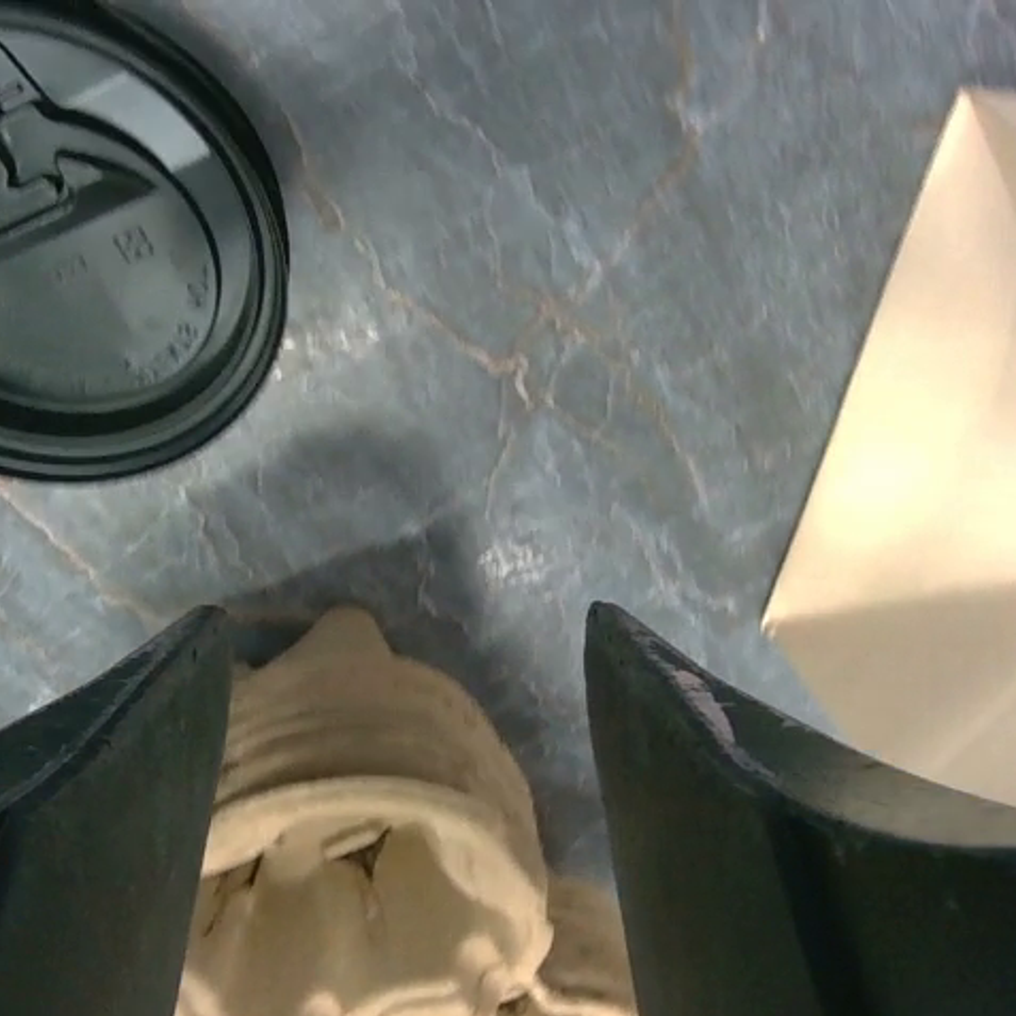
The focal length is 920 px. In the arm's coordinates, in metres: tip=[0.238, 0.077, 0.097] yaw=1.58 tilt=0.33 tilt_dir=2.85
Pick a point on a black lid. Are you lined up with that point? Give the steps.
Black lid: pixel (13, 197)
Going straight down, the gripper lands at: (368, 391)
Gap right in the image: about -0.065 m
Gap up in the image: about 0.055 m
Image right, in the arm's axes = (cos(yaw), sin(yaw)) = (cos(1.58), sin(1.58)) = (-0.009, 1.000)
Image up, in the arm's axes = (-sin(yaw), cos(yaw)) = (-1.000, -0.009)
Move = gap right * image right + gap up * image up = -0.065 * (-0.009, 1.000) + 0.055 * (-1.000, -0.009) = (-0.054, -0.065) m
New position = tip + move = (0.238, 0.077) + (-0.054, -0.065) = (0.184, 0.012) m
Length of the move = sqrt((-0.054)^2 + (-0.065)^2) = 0.085 m
Lined up (within 0.02 m)? 0.085 >= 0.02, so no
